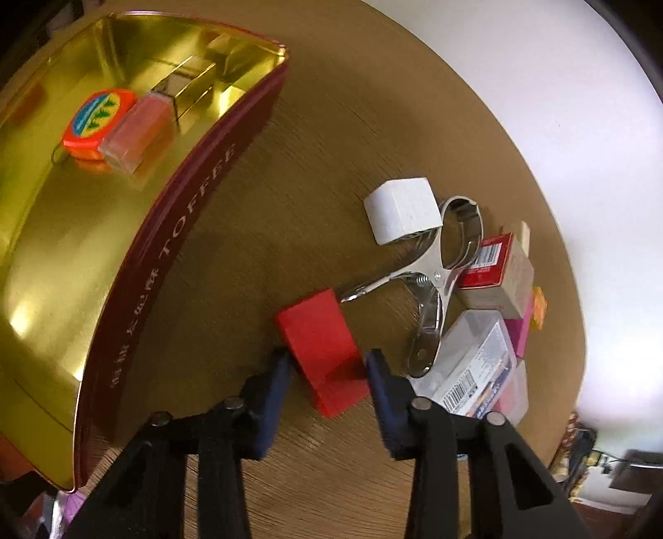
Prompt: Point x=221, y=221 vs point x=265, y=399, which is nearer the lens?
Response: point x=265, y=399

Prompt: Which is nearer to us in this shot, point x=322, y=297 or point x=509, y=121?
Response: point x=322, y=297

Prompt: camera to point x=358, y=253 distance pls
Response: 14.1 centimeters

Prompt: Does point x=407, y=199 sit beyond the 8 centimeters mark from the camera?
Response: yes

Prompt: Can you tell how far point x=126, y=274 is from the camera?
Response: 6.1 centimeters

